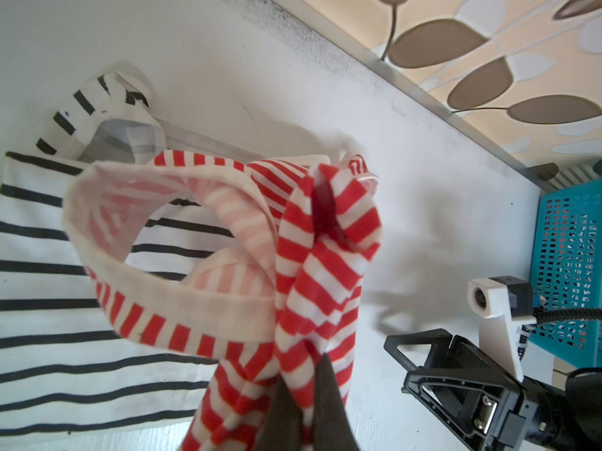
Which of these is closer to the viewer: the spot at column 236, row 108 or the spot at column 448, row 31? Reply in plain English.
Of the spot at column 236, row 108 and the spot at column 448, row 31, nearest the camera position is the spot at column 236, row 108.

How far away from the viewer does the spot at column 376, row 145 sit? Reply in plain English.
The estimated depth of the spot at column 376, row 145 from the camera is 30.0 cm.

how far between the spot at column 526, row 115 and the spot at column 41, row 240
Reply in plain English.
From the spot at column 526, row 115 to the spot at column 41, row 240 it is 57.6 cm.

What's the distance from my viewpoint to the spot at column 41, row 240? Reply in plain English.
The z-distance from the camera to the spot at column 41, row 240 is 16.6 cm.

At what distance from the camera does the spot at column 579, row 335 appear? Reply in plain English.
The spot at column 579, row 335 sits 40.7 cm from the camera.

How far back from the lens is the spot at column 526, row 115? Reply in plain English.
The depth of the spot at column 526, row 115 is 37.5 cm.

